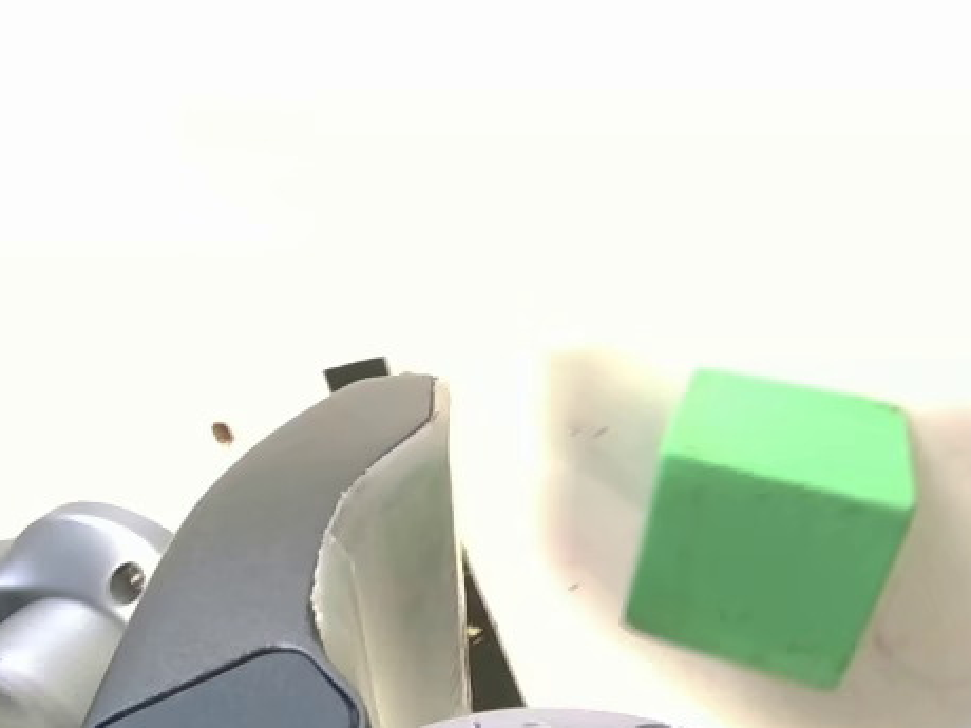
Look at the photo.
The green cube is roughly 0.04 m across.
